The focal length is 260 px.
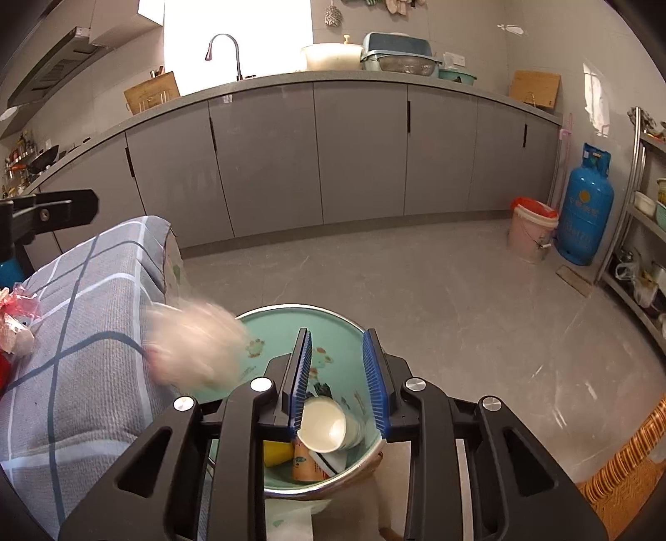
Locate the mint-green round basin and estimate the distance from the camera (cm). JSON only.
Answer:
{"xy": [291, 320], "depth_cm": 31.6}

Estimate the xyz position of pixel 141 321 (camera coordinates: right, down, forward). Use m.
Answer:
(-0.188, 0.048, 0.197)

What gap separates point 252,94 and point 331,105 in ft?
1.049

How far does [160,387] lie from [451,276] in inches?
40.11

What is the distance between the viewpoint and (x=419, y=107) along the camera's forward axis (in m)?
0.914

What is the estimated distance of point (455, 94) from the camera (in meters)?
0.879

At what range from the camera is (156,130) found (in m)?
0.759

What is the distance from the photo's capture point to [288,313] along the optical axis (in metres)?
0.311

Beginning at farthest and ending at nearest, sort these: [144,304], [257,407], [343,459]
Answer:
[343,459] → [144,304] → [257,407]

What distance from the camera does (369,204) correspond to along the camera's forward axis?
3.839 feet

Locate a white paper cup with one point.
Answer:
(327, 428)

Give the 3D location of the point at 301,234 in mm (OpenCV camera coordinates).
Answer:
(-151, -187, 1208)

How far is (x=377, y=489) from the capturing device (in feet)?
1.252

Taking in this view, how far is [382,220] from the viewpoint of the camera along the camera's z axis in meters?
1.235

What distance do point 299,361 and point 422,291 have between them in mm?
894

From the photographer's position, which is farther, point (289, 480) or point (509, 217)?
point (509, 217)

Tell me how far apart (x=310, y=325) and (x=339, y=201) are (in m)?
0.910

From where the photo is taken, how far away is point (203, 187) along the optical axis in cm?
97.0

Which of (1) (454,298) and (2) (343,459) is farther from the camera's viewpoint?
(1) (454,298)
